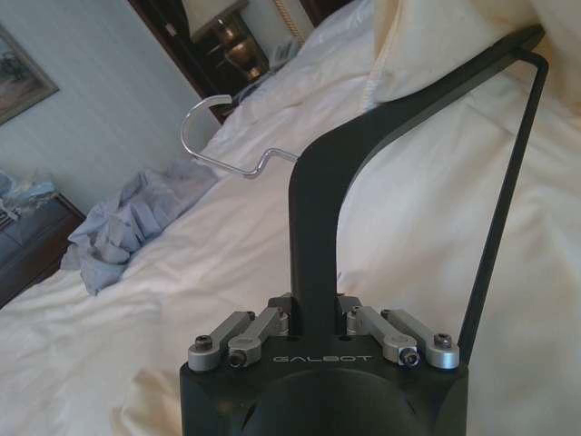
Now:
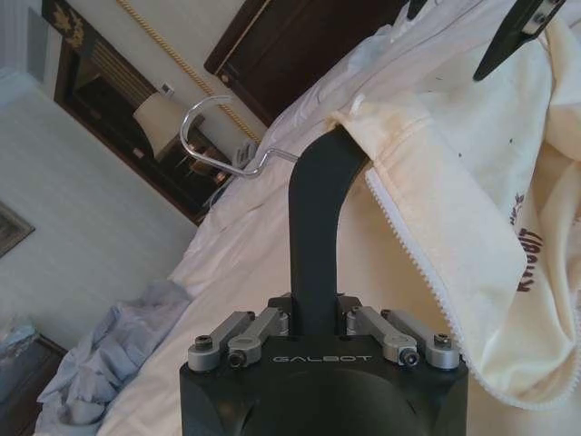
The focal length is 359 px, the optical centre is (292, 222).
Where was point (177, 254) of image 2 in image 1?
[195, 146]
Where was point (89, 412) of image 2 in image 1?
[117, 255]
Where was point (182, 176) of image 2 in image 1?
[214, 65]
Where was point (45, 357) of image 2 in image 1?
[63, 215]
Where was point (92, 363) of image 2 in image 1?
[122, 215]
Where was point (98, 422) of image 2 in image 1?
[124, 265]
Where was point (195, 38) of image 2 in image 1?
out of view
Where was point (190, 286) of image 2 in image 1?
[216, 168]
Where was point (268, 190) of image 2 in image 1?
[311, 88]
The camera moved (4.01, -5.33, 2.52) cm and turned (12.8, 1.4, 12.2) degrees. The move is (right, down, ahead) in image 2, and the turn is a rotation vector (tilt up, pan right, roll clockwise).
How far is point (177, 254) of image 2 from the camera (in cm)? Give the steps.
Same point in image 1: (195, 146)
Lens distortion: small
Without the rotation = (195, 146) rotated by (-12.8, -1.4, -12.2) degrees = (182, 249)
Parallax in x = 182 - 177 = 5 px, too small to triangulate
Estimated depth: about 349.8 cm
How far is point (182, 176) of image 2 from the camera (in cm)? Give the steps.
Same point in image 1: (214, 65)
Lens distortion: small
Without the rotation = (214, 65) rotated by (-12.8, -1.4, -12.2) degrees = (188, 171)
Parallax in x = 188 - 182 = 6 px, too small to triangulate
Estimated depth: about 351.6 cm
